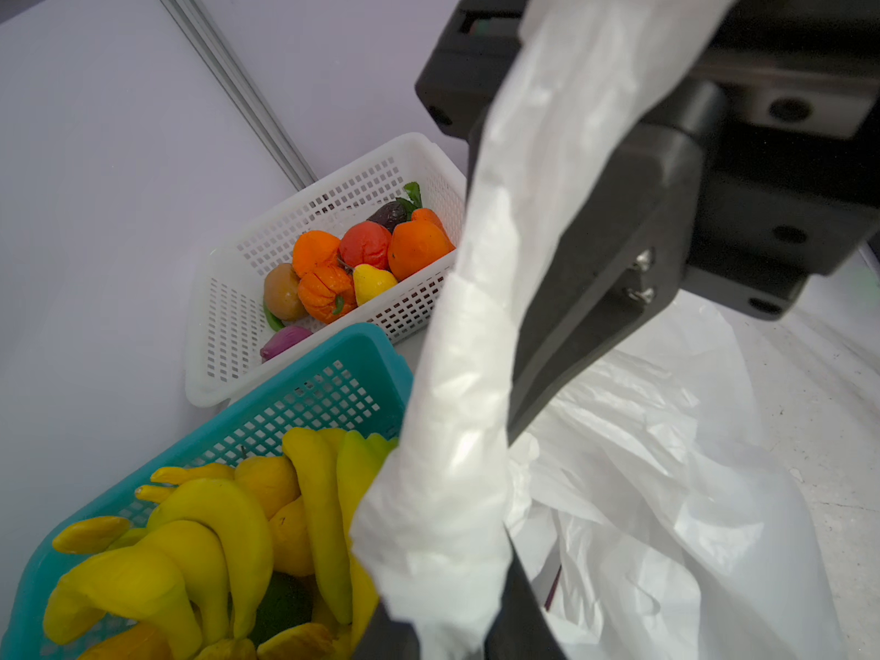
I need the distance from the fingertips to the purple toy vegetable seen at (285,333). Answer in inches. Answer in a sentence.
Right now, the purple toy vegetable seen at (285,333) is 15.5 inches from the gripper tips.
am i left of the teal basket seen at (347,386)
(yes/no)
no
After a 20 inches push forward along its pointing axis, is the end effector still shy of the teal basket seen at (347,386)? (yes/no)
no
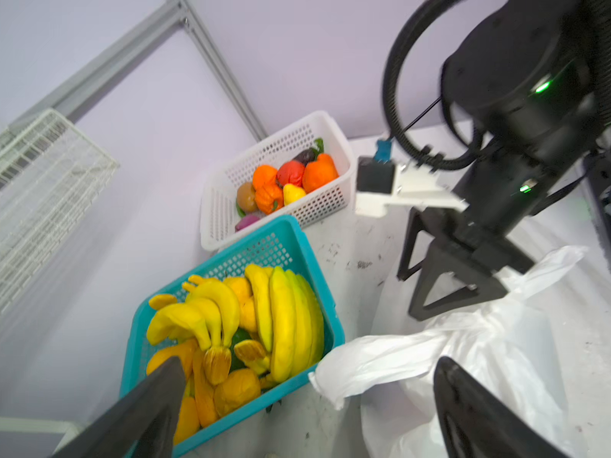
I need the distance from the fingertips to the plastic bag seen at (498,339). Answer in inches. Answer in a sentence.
Right now, the plastic bag seen at (498,339) is 7.3 inches from the gripper tips.
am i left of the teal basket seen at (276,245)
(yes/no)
no
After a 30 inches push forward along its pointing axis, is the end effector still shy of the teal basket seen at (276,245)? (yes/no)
no
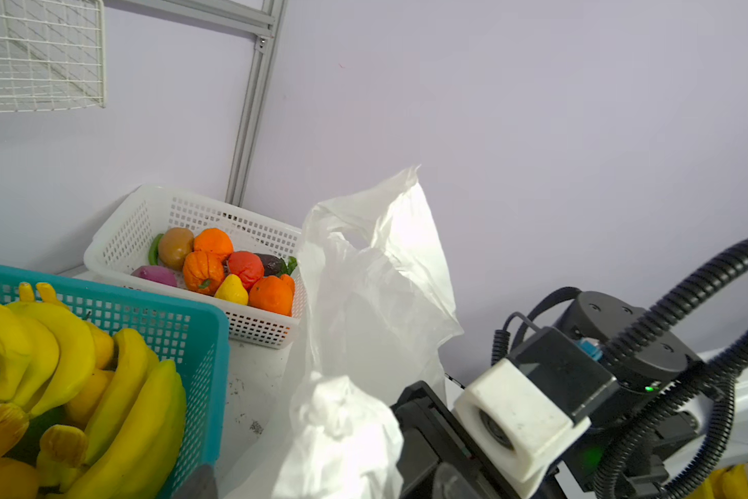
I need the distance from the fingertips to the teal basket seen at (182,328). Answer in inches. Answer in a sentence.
Right now, the teal basket seen at (182,328) is 17.0 inches from the gripper tips.
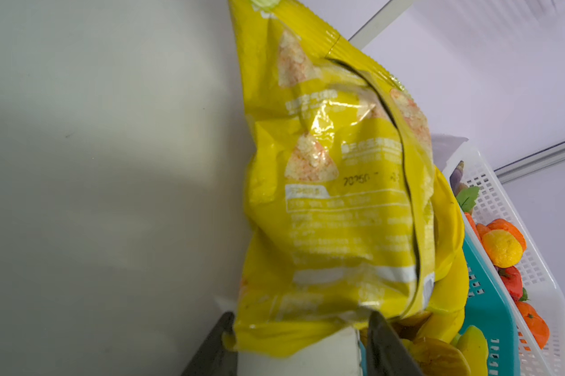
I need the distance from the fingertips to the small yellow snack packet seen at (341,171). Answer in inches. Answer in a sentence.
Right now, the small yellow snack packet seen at (341,171) is 2.0 inches from the gripper tips.
